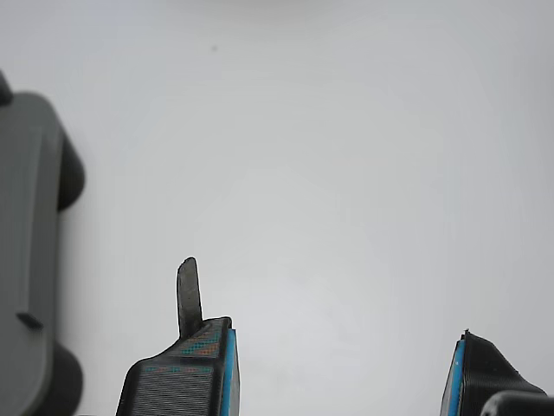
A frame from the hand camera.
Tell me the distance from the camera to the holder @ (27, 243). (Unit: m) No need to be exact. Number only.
0.23
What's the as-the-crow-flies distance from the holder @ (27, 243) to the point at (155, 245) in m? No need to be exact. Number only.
0.08
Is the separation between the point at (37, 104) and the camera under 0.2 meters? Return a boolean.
false
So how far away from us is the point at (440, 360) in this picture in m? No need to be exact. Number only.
0.27
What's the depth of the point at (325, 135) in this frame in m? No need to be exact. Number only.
0.33
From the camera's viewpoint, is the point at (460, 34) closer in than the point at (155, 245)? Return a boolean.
false
